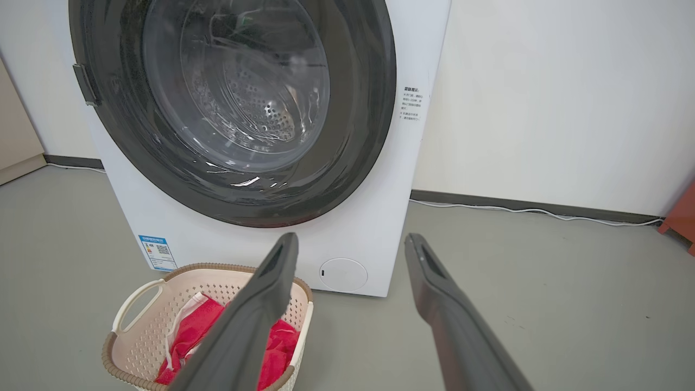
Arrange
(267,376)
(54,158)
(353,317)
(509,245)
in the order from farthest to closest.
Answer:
(54,158) → (509,245) → (353,317) → (267,376)

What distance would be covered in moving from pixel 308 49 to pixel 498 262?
2.342ft

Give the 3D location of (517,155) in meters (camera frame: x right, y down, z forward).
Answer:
(0.557, -0.209, 0.879)

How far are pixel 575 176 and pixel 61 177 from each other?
1.997 m

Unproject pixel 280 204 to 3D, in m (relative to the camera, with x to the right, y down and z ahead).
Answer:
(-0.115, -0.025, 0.469)

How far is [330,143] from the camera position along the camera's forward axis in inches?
16.03

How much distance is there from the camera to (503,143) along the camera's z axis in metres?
0.863

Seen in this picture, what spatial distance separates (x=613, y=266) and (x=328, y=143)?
2.976 feet

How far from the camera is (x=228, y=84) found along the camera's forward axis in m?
0.419

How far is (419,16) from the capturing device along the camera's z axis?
13.24 inches

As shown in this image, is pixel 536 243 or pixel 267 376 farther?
pixel 536 243

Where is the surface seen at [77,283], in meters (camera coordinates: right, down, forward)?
(-0.660, 0.158, 0.641)

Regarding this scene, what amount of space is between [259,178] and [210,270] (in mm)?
216

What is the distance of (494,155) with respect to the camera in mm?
885

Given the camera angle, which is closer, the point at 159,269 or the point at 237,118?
the point at 237,118

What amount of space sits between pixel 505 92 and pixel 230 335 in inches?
37.56

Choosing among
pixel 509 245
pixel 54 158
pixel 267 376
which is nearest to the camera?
pixel 267 376

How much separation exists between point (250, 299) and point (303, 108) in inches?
15.32

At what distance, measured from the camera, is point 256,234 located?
1.817 ft

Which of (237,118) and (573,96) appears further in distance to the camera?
(573,96)

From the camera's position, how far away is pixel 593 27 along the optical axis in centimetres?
66.2

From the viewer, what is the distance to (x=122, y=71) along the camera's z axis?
400 millimetres

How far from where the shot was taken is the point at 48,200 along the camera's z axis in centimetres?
94.9
